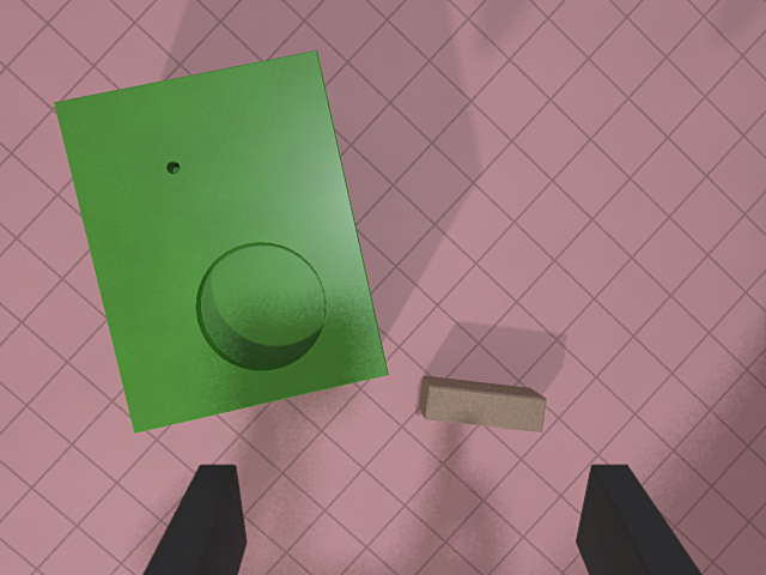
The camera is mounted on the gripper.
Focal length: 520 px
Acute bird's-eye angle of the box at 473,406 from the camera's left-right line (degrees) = 7°
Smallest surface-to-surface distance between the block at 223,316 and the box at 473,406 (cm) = 2 centimeters
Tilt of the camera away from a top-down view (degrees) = 4°
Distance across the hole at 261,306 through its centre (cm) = 4 centimeters
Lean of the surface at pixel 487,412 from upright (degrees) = 90°
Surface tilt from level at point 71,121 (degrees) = 0°
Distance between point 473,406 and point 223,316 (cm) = 11 centimeters
